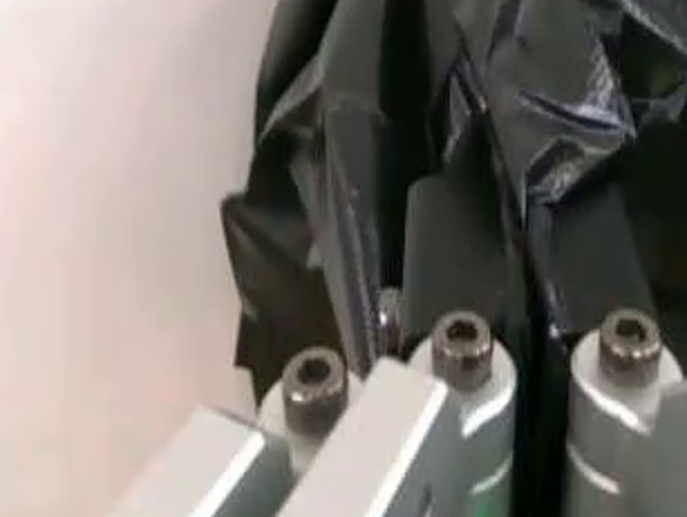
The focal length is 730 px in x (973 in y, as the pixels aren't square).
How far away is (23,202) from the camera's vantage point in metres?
0.29

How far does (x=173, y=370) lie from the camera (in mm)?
353

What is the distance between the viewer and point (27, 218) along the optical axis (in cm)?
29.7

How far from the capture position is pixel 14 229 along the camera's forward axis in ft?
0.97
